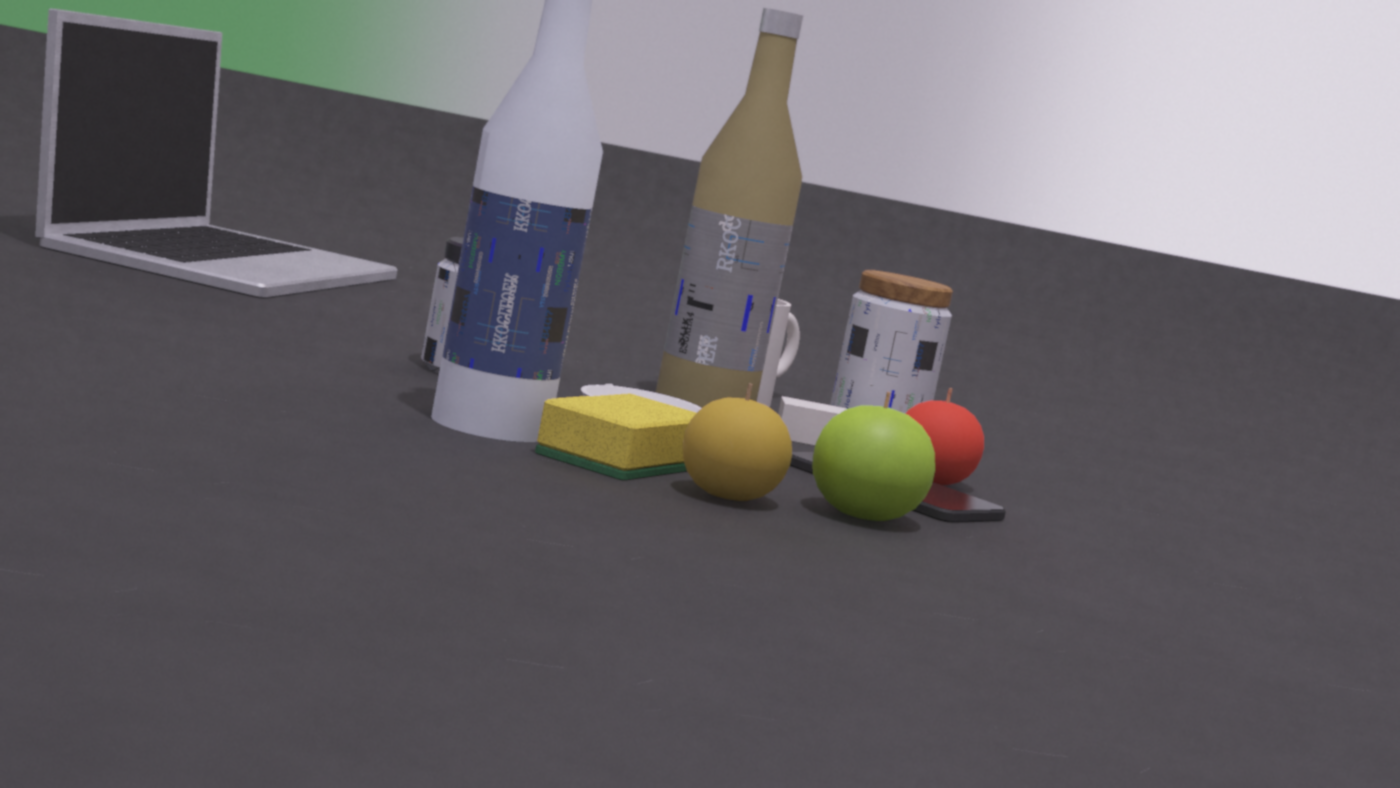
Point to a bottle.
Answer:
(738, 235)

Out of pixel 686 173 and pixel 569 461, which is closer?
pixel 569 461

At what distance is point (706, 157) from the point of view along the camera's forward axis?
5.004ft

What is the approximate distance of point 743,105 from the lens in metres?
1.522

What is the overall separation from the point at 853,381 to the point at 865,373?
1.2 cm

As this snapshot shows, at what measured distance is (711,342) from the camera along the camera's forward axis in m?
1.522

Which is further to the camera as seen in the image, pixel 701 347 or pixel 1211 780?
pixel 701 347

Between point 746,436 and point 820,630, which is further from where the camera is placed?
point 746,436

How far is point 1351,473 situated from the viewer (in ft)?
6.413

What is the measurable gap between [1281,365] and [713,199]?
169.2 cm

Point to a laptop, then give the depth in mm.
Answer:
[154, 163], 1889 mm

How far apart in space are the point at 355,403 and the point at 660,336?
65.1cm

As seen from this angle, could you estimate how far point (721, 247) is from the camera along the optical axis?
4.965 feet

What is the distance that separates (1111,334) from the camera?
2.940 meters

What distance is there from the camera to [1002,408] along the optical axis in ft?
6.304

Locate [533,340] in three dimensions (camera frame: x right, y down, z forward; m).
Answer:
(-0.104, -0.033, 1.296)

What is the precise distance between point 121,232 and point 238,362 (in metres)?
0.492

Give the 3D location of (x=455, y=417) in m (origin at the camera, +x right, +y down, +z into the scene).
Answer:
(-0.153, 0.015, 1.305)

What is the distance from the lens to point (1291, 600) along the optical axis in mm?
1293
